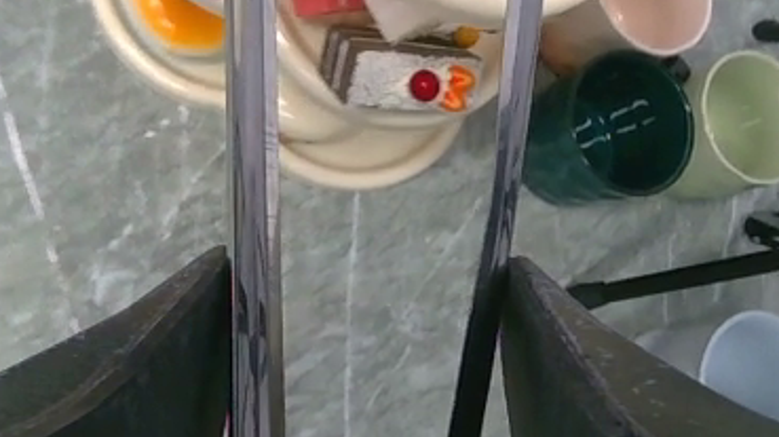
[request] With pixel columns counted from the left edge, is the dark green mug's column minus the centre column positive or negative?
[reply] positive
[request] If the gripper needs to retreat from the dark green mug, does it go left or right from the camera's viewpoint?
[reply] left
